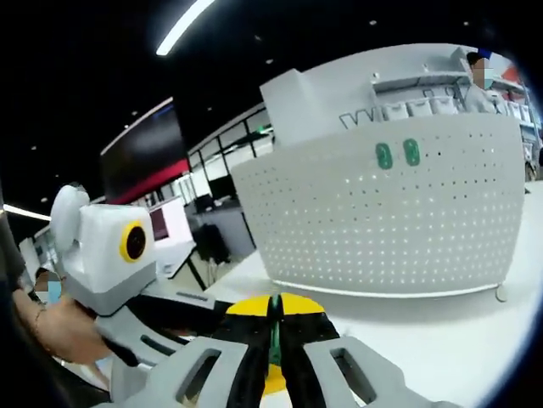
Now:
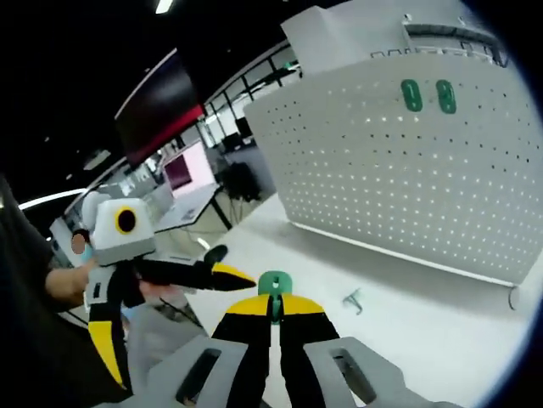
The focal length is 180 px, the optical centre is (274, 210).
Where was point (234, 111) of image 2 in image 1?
[206, 172]
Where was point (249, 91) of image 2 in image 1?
[223, 152]
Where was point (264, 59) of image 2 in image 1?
[239, 121]
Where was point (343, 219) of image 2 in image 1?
[325, 271]
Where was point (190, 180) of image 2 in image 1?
[167, 235]
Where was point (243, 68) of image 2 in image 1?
[219, 129]
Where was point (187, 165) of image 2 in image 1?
[164, 219]
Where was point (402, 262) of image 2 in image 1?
[385, 300]
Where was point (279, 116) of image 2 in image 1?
[266, 179]
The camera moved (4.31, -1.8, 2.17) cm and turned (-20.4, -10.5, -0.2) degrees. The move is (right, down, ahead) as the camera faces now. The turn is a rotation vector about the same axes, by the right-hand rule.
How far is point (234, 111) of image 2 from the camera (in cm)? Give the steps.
Same point in image 1: (206, 172)
Lens distortion: too large to triangulate
Depth by eye: about 463.2 cm
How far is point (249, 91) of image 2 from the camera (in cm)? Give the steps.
Same point in image 1: (223, 152)
Lens distortion: too large to triangulate
Depth by eye: about 382.0 cm
